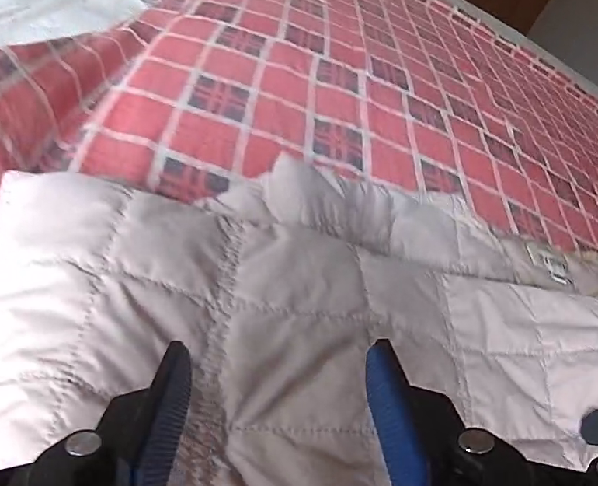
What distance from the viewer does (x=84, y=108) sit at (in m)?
0.312

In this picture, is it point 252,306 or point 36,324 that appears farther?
point 252,306

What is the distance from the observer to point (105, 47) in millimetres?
365

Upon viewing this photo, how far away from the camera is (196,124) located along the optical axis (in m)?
0.307

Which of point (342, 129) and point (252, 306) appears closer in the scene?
point (252, 306)

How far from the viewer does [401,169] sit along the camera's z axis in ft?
1.191

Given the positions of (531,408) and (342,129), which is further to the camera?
(342,129)

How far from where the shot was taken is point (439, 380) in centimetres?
20.0

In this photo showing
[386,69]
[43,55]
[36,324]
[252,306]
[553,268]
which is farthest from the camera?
[386,69]

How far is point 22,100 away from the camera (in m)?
0.245

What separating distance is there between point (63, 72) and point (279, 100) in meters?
0.167

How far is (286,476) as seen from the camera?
151mm

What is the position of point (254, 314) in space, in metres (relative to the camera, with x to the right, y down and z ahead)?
(-0.018, 0.028, 0.187)

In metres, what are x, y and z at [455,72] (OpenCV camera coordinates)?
(0.204, -0.218, 0.566)

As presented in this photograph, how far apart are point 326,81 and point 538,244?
0.764 ft

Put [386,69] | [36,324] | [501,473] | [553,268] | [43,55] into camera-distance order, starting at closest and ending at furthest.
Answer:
[501,473]
[36,324]
[43,55]
[553,268]
[386,69]

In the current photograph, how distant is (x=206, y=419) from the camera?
0.156 meters

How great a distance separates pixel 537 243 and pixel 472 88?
0.882 ft

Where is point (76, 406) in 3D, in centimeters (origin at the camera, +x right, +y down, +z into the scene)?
(-7.5, 5.6, 14.2)

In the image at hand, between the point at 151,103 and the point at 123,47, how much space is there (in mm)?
138

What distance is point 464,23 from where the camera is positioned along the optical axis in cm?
77.0

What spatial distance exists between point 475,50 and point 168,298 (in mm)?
698

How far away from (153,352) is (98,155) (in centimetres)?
14.5
